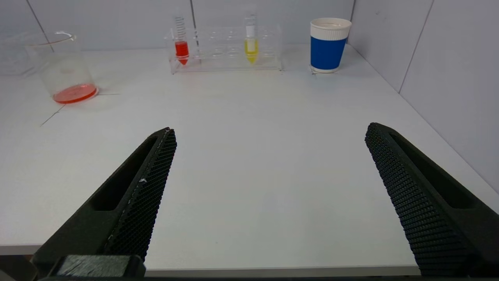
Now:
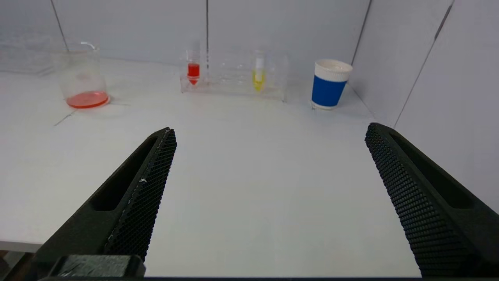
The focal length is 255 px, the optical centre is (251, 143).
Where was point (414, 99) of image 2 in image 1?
[424, 46]
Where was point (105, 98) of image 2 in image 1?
[93, 90]
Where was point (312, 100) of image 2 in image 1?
[312, 64]
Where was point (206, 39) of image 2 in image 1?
[191, 14]
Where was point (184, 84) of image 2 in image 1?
[173, 65]
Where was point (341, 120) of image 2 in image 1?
[344, 82]
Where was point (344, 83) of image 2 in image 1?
[343, 41]
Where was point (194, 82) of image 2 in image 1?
[184, 61]
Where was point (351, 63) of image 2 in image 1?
[351, 17]
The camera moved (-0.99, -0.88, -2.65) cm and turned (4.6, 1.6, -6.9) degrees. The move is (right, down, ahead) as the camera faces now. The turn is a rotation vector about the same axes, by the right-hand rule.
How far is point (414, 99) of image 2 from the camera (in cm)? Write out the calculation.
Same point in image 1: (424, 46)
Lens distortion: small
Without the rotation = (424, 46) rotated by (-4.6, -1.6, 6.9) degrees = (419, 90)
Parallax in y = 90 - 99 = -9 px, too small to triangulate
Depth ≈ 42.0 cm
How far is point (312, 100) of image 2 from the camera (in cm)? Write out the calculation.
Same point in image 1: (312, 64)
Lens distortion: small
Without the rotation = (312, 64) rotated by (-4.6, -1.6, 6.9) degrees = (311, 94)
Parallax in y = 94 - 100 = -6 px, too small to triangulate
Depth ≈ 56.7 cm
